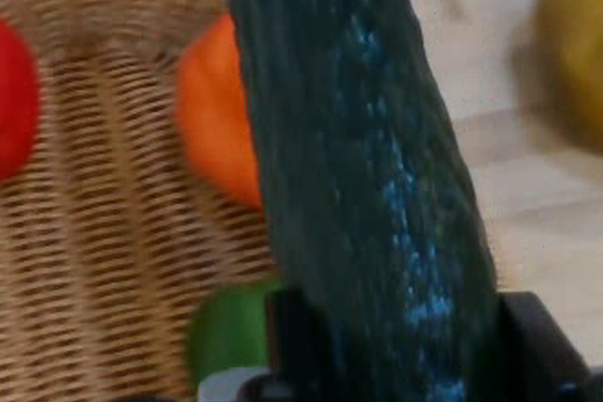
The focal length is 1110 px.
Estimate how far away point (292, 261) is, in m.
0.17
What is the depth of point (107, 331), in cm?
44.2
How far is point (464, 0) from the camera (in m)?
0.50
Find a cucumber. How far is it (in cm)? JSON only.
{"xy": [376, 230], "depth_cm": 16.2}
